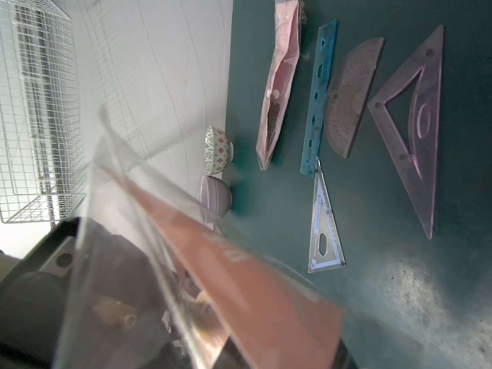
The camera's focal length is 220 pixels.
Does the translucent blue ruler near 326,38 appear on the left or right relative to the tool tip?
Right
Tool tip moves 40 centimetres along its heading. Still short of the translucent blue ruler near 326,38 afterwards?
No
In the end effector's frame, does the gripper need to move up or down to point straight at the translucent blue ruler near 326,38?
Up
